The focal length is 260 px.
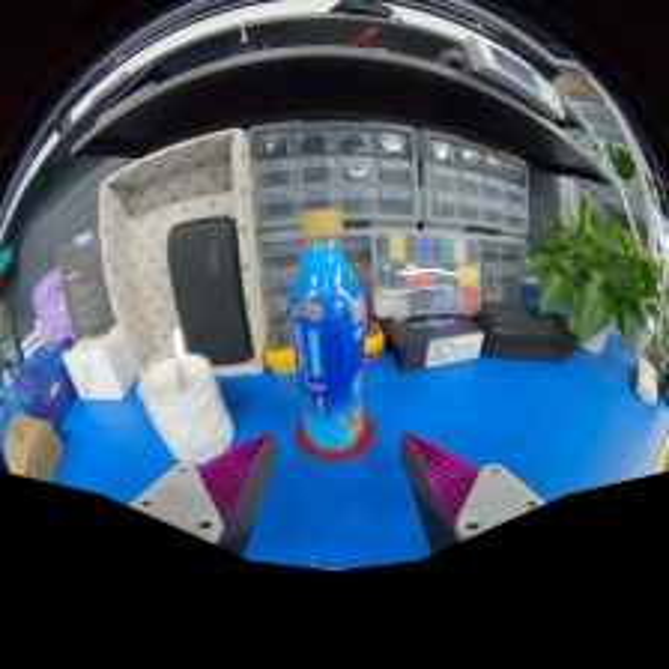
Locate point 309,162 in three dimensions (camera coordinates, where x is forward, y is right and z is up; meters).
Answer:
(0.344, -0.042, 0.267)

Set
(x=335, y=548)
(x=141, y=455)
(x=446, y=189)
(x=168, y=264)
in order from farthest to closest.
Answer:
1. (x=446, y=189)
2. (x=168, y=264)
3. (x=141, y=455)
4. (x=335, y=548)

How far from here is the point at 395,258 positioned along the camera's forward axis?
382 mm

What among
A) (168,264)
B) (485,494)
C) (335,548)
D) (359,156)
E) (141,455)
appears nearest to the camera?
(485,494)

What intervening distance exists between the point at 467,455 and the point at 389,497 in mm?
95

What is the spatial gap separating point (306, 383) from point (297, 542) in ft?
0.46

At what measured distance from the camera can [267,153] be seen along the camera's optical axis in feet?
1.07

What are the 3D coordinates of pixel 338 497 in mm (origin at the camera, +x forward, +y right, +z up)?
(199, 2, -146)

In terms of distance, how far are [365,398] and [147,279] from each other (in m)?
0.41

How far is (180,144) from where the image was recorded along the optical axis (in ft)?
0.73

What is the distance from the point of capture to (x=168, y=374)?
241mm

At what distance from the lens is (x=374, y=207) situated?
0.39 meters

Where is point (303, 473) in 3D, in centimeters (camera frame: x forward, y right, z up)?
(22.4, -3.2, -13.5)

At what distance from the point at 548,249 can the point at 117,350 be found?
79.4 centimetres

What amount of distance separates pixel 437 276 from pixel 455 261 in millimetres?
45

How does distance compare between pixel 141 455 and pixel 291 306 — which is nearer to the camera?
pixel 291 306

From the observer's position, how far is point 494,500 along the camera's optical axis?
0.07 meters

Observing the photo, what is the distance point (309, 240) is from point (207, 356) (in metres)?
0.28

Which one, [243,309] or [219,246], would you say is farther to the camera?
[243,309]

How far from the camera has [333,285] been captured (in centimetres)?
18.0

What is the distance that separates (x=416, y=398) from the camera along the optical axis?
31.3 centimetres

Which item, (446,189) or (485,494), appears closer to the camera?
(485,494)

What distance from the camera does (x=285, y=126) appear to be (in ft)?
1.01
